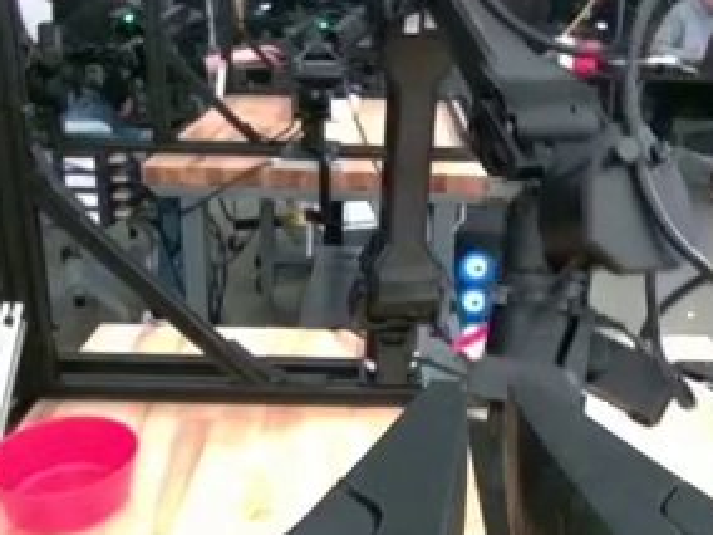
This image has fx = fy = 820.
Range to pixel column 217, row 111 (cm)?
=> ~226.6 cm
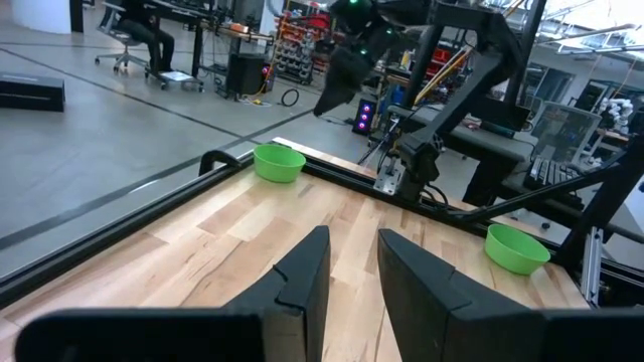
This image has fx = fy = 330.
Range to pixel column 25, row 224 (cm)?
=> ~139.0 cm
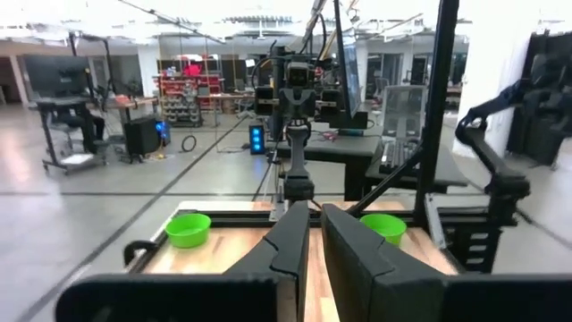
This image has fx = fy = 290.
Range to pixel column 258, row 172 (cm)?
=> ~289.7 cm
